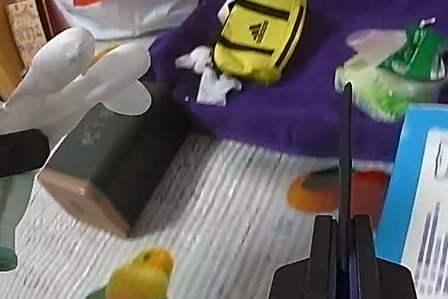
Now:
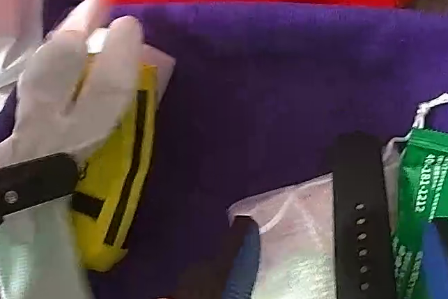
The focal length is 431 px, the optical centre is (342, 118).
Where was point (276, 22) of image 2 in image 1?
out of view
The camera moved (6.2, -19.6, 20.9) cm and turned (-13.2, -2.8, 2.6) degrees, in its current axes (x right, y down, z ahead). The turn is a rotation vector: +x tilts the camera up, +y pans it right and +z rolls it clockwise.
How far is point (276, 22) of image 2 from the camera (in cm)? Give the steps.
Same point in image 1: out of view, so can't triangulate
Estimated depth ≈ 20.8 cm
